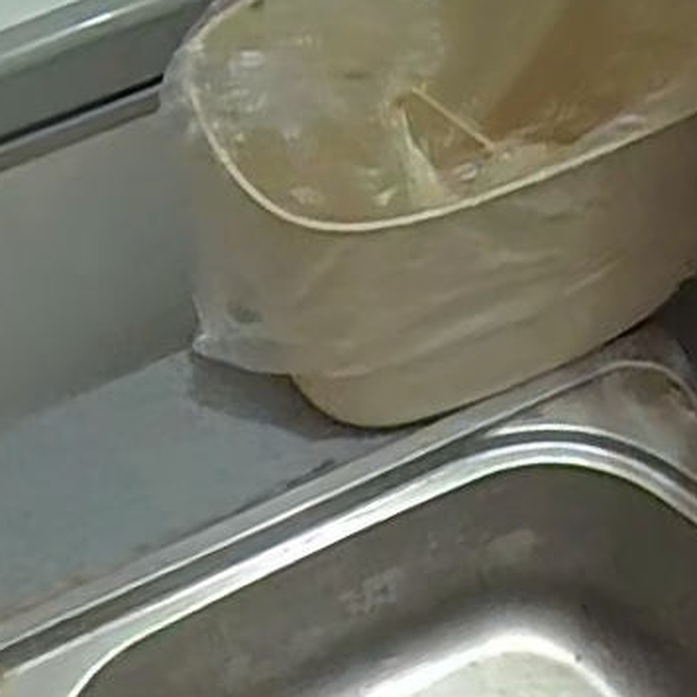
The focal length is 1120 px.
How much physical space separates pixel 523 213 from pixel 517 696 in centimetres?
37.7

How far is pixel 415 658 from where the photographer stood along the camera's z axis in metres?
0.698

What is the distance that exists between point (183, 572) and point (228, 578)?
0.023 meters

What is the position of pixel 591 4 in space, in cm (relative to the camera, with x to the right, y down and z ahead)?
(11.8, -16.6, 54.8)

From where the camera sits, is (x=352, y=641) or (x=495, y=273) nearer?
(x=495, y=273)

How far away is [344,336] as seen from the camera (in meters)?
0.486

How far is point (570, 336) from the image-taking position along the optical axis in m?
0.568

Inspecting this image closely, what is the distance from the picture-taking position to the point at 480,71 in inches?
21.50

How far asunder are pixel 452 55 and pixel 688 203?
0.131 meters

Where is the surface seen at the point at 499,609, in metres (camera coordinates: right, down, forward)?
(0.094, 0.163, 0.694)

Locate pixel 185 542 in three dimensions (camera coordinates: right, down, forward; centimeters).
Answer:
(-8.2, 9.8, 55.9)

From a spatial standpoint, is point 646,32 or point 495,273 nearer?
point 495,273

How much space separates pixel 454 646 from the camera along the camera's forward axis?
699mm

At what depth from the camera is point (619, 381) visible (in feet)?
1.964

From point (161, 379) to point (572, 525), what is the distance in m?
0.259

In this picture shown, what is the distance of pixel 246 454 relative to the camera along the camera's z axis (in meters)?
0.588

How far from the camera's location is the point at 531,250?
0.470 meters

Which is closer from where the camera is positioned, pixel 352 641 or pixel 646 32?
pixel 646 32

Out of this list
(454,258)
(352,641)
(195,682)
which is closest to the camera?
(454,258)

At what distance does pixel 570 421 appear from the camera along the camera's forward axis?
0.598 meters

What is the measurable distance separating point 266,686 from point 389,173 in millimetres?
338

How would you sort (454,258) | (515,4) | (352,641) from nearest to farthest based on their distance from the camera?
1. (454,258)
2. (515,4)
3. (352,641)

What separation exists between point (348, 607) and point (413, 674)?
0.087 m
